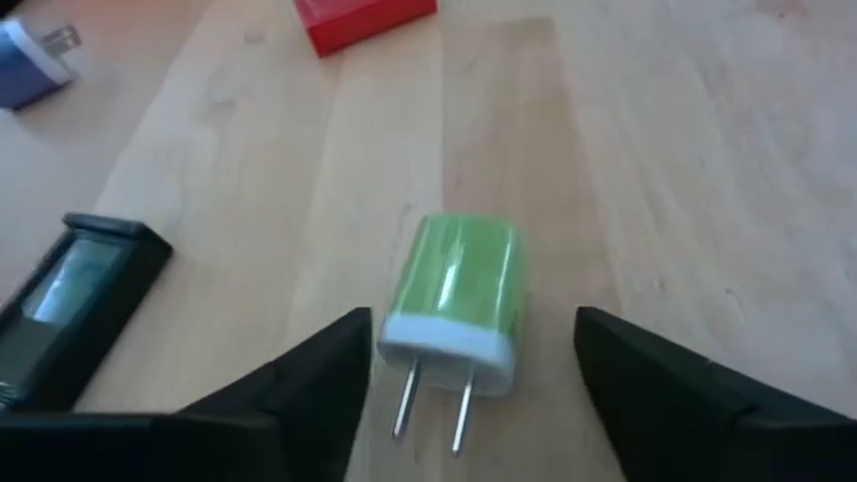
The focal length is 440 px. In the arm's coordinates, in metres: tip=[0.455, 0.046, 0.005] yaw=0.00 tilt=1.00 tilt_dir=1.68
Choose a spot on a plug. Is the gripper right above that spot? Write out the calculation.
Plug: pixel (455, 301)
Going straight down, the gripper lands at: (472, 322)
Error right in the image ≈ -0.001 m
Error up in the image ≈ -0.005 m (measured in the arm's xy plane; from this camera angle, the point appears above the landing spot)
Image right, in the arm's axes = (cos(yaw), sin(yaw)) = (cos(0.00), sin(0.00)) = (1.000, 0.000)
Image up, in the arm's axes = (-sin(yaw), cos(yaw)) = (0.000, 1.000)
Move = error right × image right + error up × image up = -0.001 × (1.000, 0.000) + (-0.005) × (0.000, 1.000) = (-0.001, -0.005) m
New position = tip + move = (0.455, 0.046) + (-0.001, -0.005) = (0.454, 0.041) m
Distance to move = √((-0.001)² + (-0.005)²) = 0.005 m
Lined up (within 0.02 m)? 0.005 < 0.02, so yes
